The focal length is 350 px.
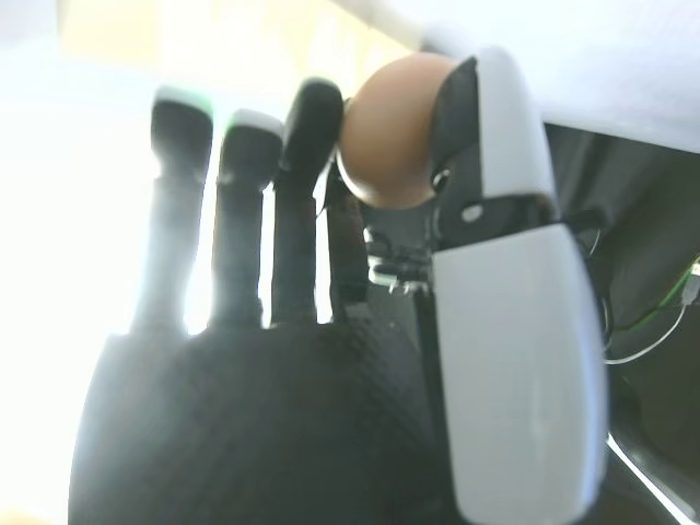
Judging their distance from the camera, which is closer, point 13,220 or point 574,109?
point 13,220

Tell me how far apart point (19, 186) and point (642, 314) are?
0.972 metres

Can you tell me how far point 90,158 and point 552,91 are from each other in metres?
0.492

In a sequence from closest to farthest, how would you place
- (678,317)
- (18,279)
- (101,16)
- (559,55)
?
(101,16)
(559,55)
(18,279)
(678,317)

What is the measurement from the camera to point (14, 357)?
34.8 centimetres

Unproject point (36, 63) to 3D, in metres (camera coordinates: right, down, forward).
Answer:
(-0.264, -0.183, 0.270)

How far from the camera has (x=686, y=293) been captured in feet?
2.037

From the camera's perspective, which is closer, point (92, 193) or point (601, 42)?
point (601, 42)

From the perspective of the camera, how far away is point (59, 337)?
1.262 feet

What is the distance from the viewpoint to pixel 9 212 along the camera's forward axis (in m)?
0.302

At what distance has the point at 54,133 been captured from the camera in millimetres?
306

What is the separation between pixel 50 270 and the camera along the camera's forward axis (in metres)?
0.353

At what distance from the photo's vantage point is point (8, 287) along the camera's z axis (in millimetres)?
322

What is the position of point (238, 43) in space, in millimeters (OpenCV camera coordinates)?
(-65, -137, 194)

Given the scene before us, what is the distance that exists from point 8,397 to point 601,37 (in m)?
0.604

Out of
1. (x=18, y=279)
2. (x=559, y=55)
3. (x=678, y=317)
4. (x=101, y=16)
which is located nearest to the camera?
(x=101, y=16)

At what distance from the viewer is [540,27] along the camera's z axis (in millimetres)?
195

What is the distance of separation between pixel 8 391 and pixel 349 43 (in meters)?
0.483

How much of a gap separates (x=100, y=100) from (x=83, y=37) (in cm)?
19.0

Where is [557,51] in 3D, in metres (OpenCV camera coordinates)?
(0.142, -0.159, 0.229)

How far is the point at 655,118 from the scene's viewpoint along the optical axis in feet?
1.217

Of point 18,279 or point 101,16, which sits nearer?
point 101,16

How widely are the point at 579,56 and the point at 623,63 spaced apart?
29 mm
